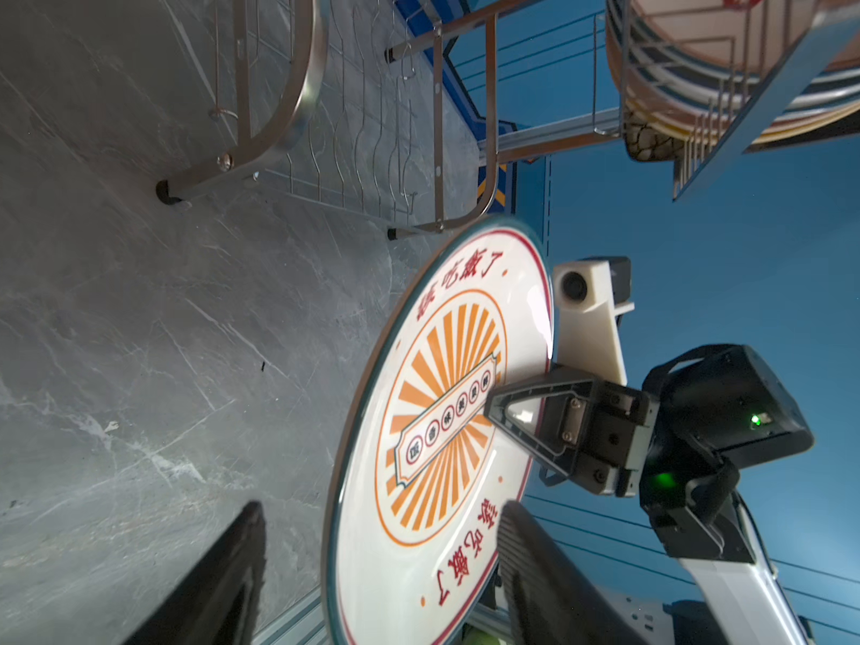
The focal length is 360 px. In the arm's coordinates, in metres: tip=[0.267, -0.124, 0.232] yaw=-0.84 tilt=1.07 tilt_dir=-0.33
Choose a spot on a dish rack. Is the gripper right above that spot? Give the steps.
Dish rack: at (339, 140)
Spot straight below the gripper: (334, 508)
Error right in the image ≈ 0.257 m
Error up in the image ≈ 0.236 m
Image right, in the arm's axes = (cos(yaw), sin(yaw)) = (cos(-0.84), sin(-0.84)) = (0.667, -0.745)
Image up, in the arm's axes = (-sin(yaw), cos(yaw)) = (0.745, 0.667)
Move = error right · image right + error up · image up = 0.257 · (0.667, -0.745) + 0.236 · (0.745, 0.667) = (0.347, -0.034) m
Goal = tip + move = (0.267, -0.124) + (0.347, -0.034) = (0.614, -0.158) m
Length of the move = √(0.347² + (-0.034)²) = 0.349 m
Lined up (within 0.02 m)? 0.349 ≥ 0.02, so no
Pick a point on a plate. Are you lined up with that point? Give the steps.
Plate: at (428, 471)
Spot straight below the gripper: (334, 508)
Error right in the image ≈ 0.081 m
Error up in the image ≈ -0.022 m, after correcting for the viewing angle (in raw pixels, the point is above the landing spot)
Image right, in the arm's axes = (cos(yaw), sin(yaw)) = (cos(-0.84), sin(-0.84)) = (0.667, -0.745)
Image up, in the arm's axes = (-sin(yaw), cos(yaw)) = (0.745, 0.667)
Move = error right · image right + error up · image up = 0.081 · (0.667, -0.745) + (-0.022) · (0.745, 0.667) = (0.038, -0.075) m
Goal = tip + move = (0.267, -0.124) + (0.038, -0.075) = (0.305, -0.199) m
Length of the move = √(0.038² + (-0.075)²) = 0.084 m
Lined up (within 0.02 m)? 0.084 ≥ 0.02, so no
